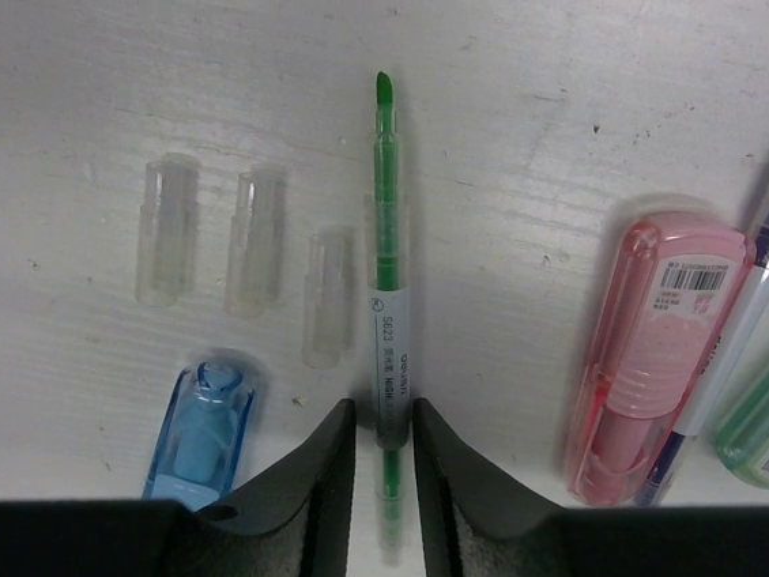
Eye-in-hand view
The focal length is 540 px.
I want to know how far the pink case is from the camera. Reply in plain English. Roughly 5.0 inches from the viewpoint.
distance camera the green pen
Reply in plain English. Around 5.1 inches.
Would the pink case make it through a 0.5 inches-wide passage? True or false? false
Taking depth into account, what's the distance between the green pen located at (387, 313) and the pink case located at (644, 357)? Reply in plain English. Close to 2.5 inches.
